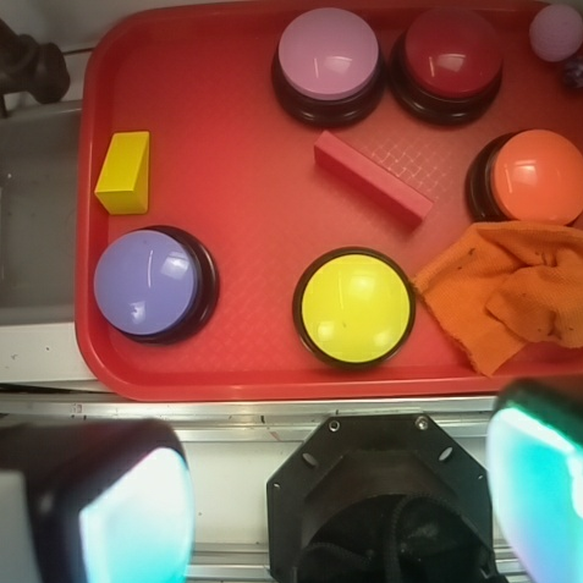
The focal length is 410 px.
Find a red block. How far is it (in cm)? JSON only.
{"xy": [373, 179], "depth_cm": 28.2}
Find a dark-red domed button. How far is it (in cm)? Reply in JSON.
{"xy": [450, 55], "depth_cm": 28.5}
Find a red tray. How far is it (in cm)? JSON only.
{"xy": [227, 135], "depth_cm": 31.5}
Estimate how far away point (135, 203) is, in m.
0.304
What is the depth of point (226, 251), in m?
0.312
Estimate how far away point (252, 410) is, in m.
0.307
